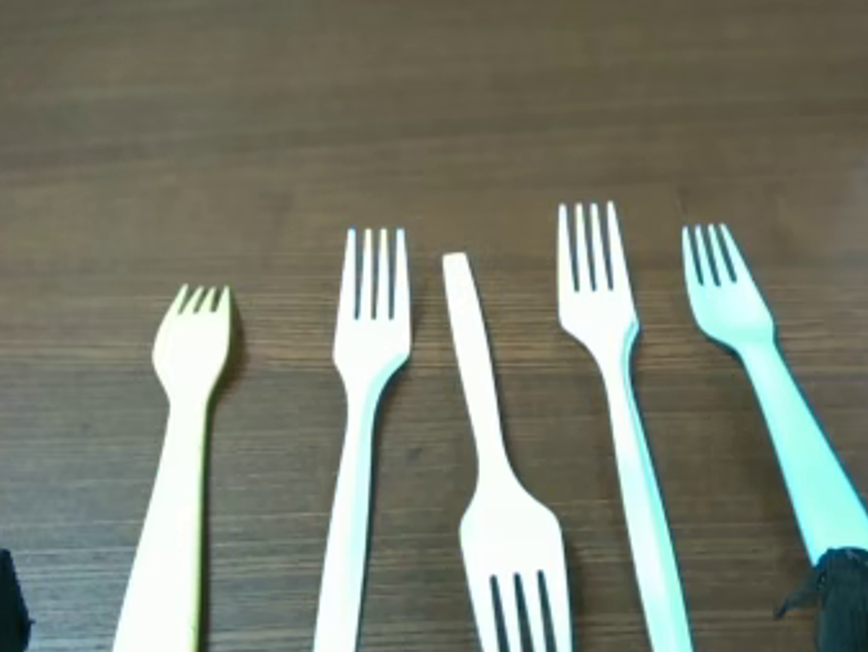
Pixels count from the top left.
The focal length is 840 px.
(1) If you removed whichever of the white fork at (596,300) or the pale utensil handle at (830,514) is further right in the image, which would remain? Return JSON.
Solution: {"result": "the white fork"}
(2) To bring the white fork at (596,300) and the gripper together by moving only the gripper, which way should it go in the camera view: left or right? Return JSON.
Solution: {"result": "right"}
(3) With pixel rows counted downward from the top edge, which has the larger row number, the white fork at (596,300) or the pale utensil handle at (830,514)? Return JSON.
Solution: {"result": "the pale utensil handle"}
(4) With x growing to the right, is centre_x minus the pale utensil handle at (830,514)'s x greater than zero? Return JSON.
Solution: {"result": "no"}
